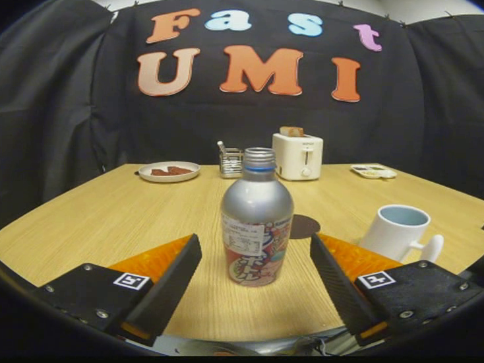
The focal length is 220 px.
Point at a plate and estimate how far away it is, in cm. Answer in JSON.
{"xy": [163, 165], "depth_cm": 68.6}
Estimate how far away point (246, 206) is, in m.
0.163
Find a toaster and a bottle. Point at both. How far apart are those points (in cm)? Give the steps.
Toaster: pixel (299, 150), depth: about 55.3 cm
Bottle: pixel (258, 206), depth: about 16.2 cm
Difference across the image: about 14.5 cm
Depth difference = 55.3 - 16.2 = 39.1 cm
Distance = sqrt(difference across the image^2 + depth difference^2) = sqrt(14.5^2 + 39.1^2) = 41.7 cm
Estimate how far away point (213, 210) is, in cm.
38.6
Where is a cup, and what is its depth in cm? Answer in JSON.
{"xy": [380, 239], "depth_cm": 18.3}
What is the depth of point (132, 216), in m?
0.347
